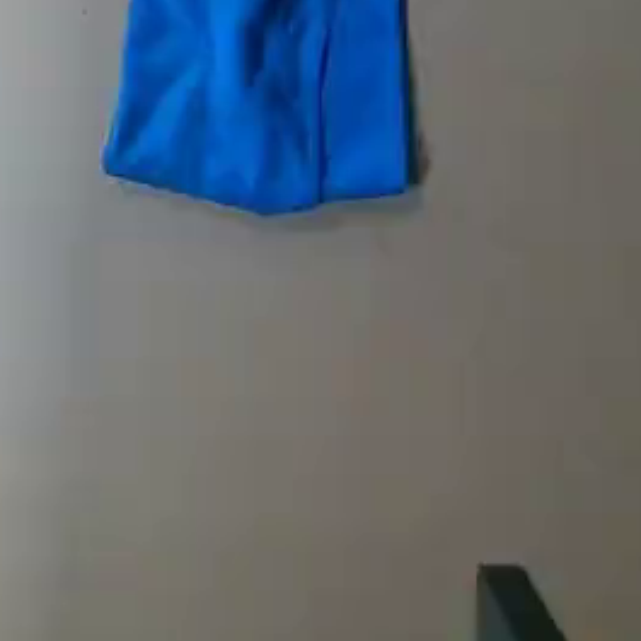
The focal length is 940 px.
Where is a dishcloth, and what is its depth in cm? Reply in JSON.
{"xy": [260, 56], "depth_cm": 49.2}
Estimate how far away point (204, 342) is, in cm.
54.2
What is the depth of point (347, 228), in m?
0.53
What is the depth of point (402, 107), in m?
0.51
